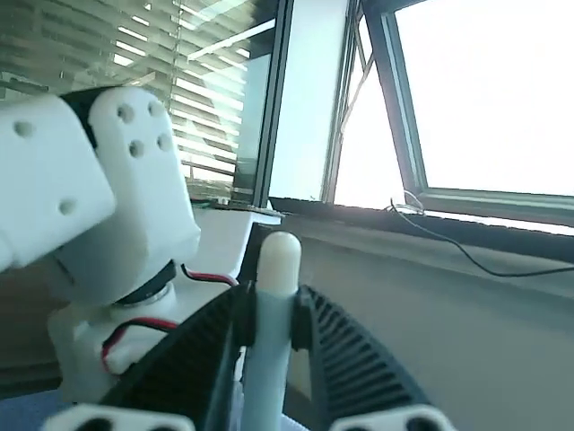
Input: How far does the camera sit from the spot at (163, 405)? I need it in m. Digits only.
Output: 0.078
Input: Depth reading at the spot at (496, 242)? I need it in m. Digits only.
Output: 0.400
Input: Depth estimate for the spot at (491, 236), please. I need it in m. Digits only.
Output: 0.404
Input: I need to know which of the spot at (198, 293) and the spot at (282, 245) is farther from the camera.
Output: spot at (198, 293)
